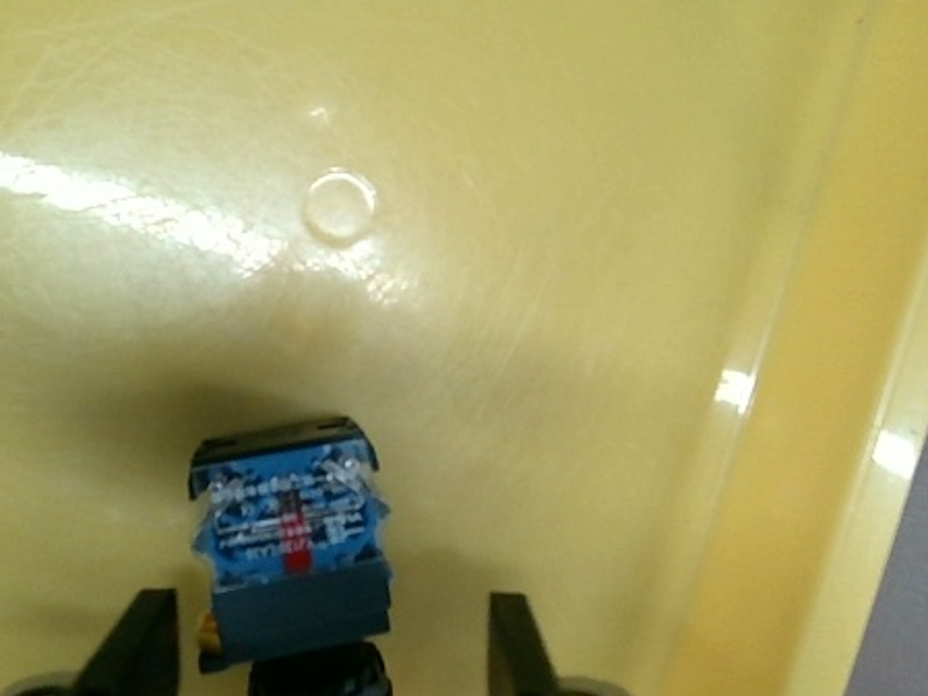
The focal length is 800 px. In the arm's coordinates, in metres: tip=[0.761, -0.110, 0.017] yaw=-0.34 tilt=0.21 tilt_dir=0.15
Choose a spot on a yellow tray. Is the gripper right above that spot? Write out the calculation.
Yellow tray: pixel (662, 112)
Where the gripper would land: (337, 632)
Offset right in the image ~ 0.079 m
Offset up in the image ~ 0.113 m
Image right, in the arm's axes = (cos(yaw), sin(yaw)) = (cos(-0.34), sin(-0.34)) = (0.943, -0.333)
Image up, in the arm's axes = (-sin(yaw), cos(yaw)) = (0.333, 0.943)
Move = offset right * image right + offset up * image up = 0.079 * (0.943, -0.333) + 0.113 * (0.333, 0.943) = (0.112, 0.080) m
Target = tip + move = (0.761, -0.110) + (0.112, 0.080) = (0.873, -0.030) m
Length of the move = sqrt(0.112**2 + 0.080**2) = 0.138 m
Lined up (within 0.02 m)? 0.138 >= 0.02, so no
